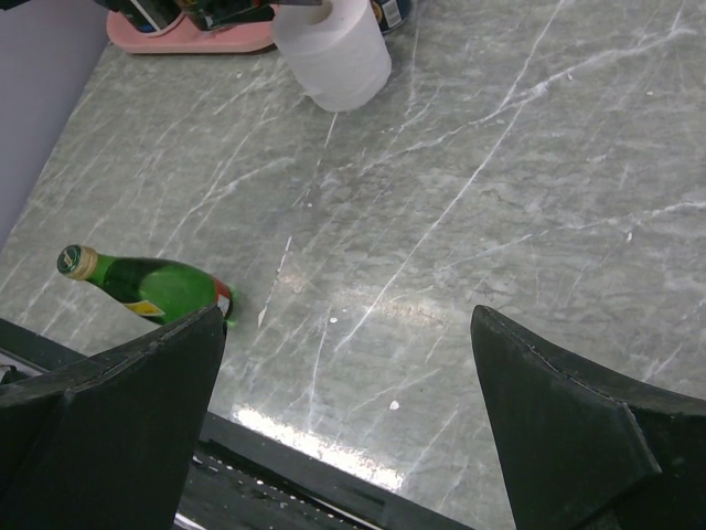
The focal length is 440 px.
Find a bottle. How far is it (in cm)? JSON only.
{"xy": [160, 289], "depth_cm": 40.5}
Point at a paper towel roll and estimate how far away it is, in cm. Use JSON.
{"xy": [329, 43], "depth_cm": 44.3}
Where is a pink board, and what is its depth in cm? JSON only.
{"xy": [248, 38], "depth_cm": 60.0}
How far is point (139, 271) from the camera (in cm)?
39.4
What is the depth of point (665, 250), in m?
0.375
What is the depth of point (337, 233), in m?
0.488
